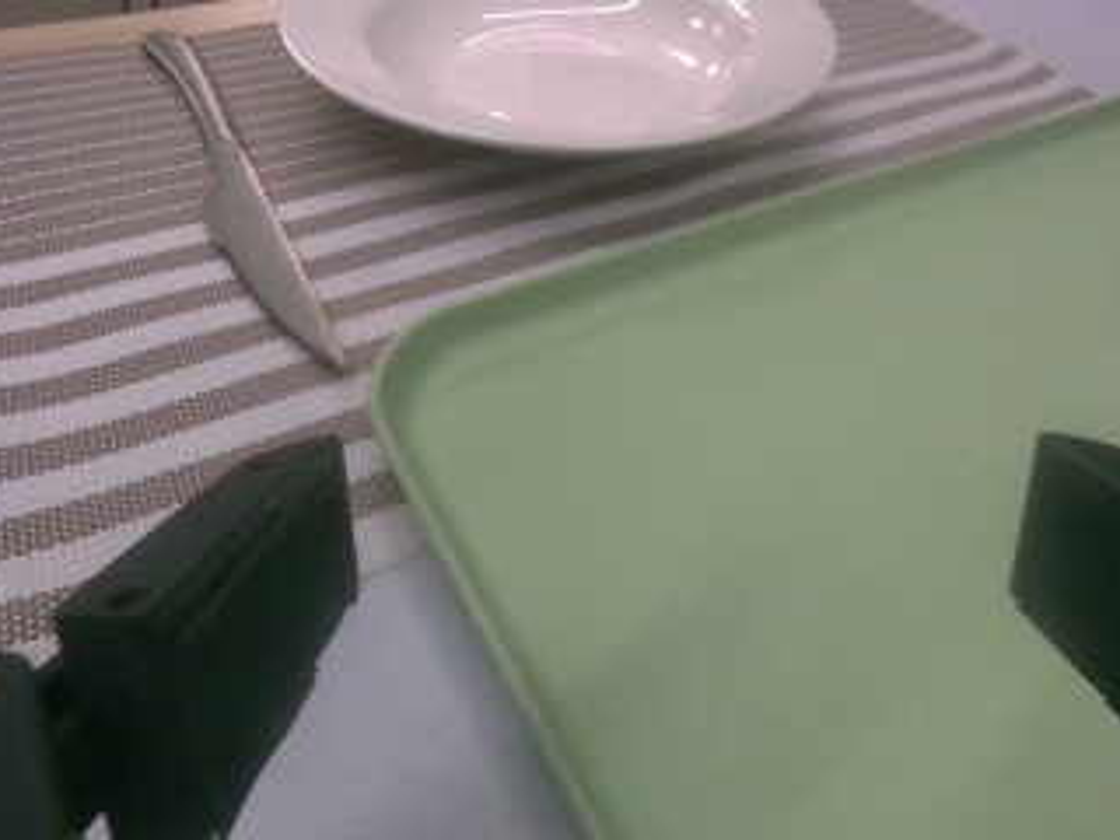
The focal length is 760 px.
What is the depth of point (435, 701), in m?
0.151
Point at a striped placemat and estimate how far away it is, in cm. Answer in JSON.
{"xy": [131, 376], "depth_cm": 19.9}
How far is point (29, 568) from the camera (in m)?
0.162
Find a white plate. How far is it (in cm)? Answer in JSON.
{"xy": [596, 78], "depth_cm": 32.0}
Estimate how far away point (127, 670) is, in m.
0.059
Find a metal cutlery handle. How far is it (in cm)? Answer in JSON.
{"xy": [162, 43], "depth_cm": 31.6}
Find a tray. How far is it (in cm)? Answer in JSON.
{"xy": [708, 428], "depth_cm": 19.9}
